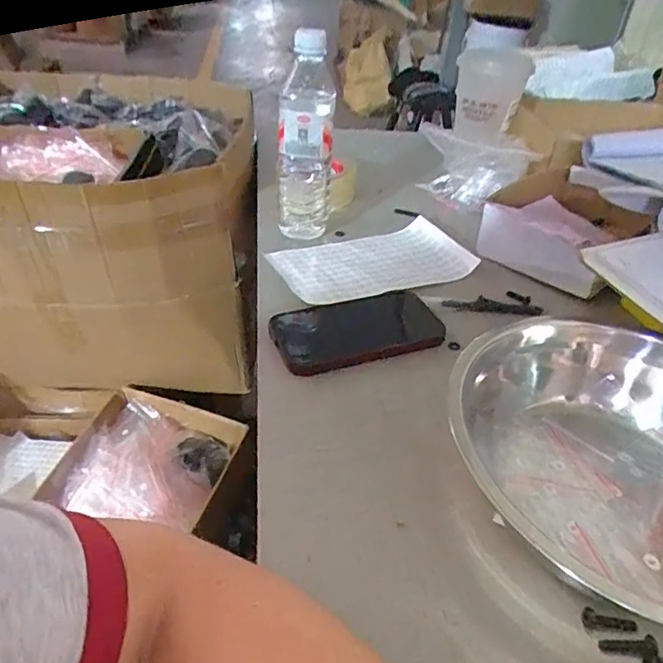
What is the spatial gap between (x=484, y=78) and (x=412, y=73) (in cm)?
170.2

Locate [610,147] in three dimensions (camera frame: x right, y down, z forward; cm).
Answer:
(32.8, -21.6, 62.5)

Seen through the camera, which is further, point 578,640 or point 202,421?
point 202,421

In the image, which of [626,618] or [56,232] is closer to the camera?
[626,618]

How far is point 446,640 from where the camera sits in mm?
304

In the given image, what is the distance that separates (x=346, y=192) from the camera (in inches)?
30.96

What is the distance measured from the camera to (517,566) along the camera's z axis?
347 millimetres

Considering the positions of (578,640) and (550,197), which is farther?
(550,197)

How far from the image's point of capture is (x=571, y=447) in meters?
0.422

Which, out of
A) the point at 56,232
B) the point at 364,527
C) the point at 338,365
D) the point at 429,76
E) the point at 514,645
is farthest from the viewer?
the point at 429,76

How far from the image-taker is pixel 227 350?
2.864 ft

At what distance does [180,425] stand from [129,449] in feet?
0.297

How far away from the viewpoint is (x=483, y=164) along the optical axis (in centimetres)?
74.3

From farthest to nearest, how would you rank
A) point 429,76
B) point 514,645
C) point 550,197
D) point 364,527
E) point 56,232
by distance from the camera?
point 429,76 → point 550,197 → point 56,232 → point 364,527 → point 514,645

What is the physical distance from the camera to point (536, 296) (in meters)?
0.614

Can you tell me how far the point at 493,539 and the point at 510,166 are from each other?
0.558 metres

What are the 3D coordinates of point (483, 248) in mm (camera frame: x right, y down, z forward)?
(182, -100, 638)

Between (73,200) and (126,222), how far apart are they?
0.217 ft

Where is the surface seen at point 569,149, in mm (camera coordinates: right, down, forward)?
(340, -261, 761)

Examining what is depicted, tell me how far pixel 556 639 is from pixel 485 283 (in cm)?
39.1

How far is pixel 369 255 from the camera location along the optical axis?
0.638m

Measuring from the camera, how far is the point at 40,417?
94.5 cm

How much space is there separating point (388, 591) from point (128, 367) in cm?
68.4
